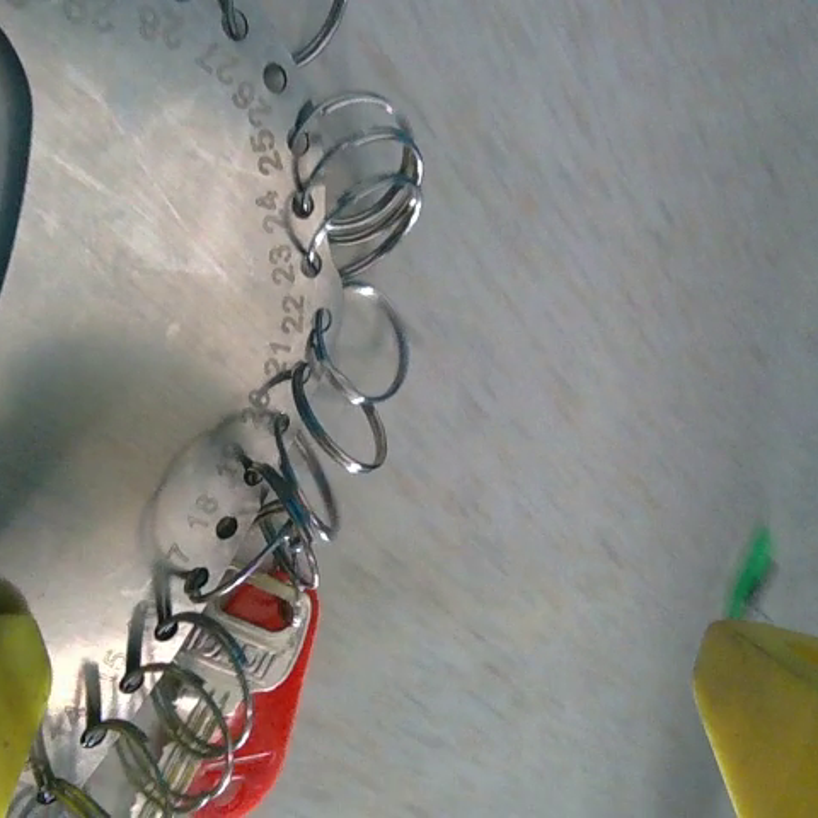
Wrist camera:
[request] fingertips—the red-tagged key seen at (270, 673) distance? Reply in plain English.
[reply] Distance from the fingertips to the red-tagged key seen at (270, 673): 3.5 centimetres.
